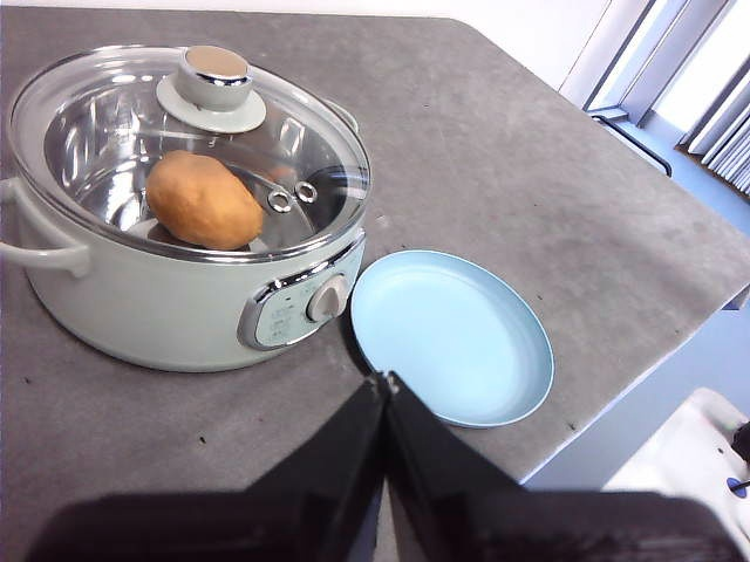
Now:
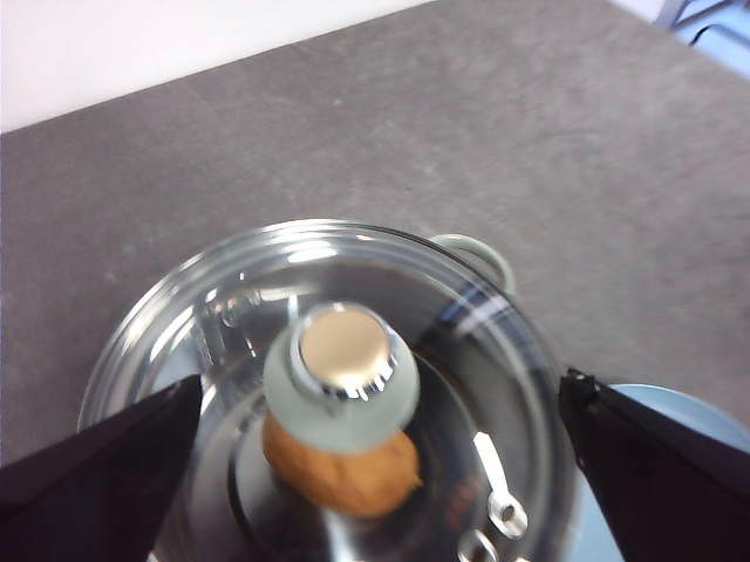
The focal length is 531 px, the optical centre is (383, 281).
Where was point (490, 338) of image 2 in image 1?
[331, 153]
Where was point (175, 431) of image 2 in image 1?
on the gripper
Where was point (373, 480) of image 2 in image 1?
[223, 211]
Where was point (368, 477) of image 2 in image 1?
[221, 203]
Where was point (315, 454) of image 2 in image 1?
[182, 184]
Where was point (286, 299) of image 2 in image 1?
hidden
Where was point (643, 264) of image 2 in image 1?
[479, 204]
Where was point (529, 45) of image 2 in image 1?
[429, 61]
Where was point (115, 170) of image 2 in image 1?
[61, 49]
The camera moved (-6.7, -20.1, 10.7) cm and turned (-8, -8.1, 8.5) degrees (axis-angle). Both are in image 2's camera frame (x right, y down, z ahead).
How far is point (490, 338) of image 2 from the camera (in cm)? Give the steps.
Match in image 1: (331, 153)
Lens distortion: small
Without the rotation = (331, 153) rotated by (8, 8.1, -8.5) degrees = (381, 77)
Shift in y = 77 - 338 = -261 px
Pixels from centre = 77 - 281 = -204 px
Depth = (focal length * move down - pixels from centre * move ahead) / shift = (531 * (-20.1) - (-204) * 10.7) / (-261) = (-10673.1 - (-2182.8)) / (-261) = -8490.3 / (-261) = 32.5 cm
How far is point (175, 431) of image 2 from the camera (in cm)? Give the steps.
Match in image 1: it moves with the camera, so can't triangulate
Depth: about 11.3 cm
